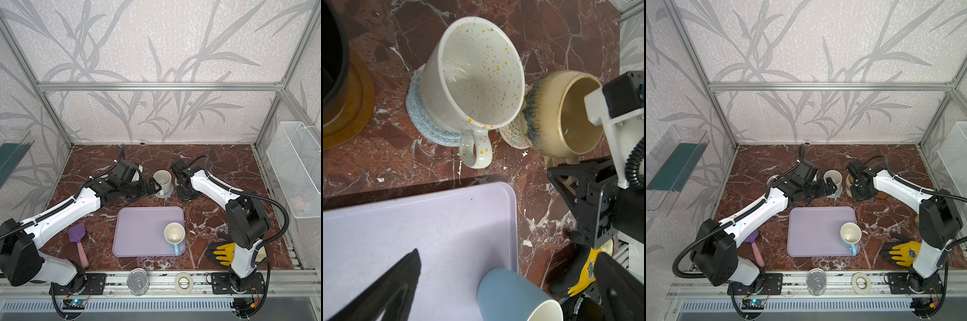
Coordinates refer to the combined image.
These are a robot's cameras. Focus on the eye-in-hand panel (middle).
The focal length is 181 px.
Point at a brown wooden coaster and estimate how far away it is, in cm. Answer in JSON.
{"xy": [359, 102], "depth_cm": 18.0}
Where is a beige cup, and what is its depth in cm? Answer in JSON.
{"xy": [556, 116], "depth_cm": 19.5}
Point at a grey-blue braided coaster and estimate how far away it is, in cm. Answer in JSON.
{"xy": [420, 122], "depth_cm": 21.8}
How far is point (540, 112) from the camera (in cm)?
20.9
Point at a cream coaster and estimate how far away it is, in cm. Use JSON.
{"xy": [510, 134], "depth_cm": 30.0}
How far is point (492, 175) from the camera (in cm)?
29.0
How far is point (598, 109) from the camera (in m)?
0.172
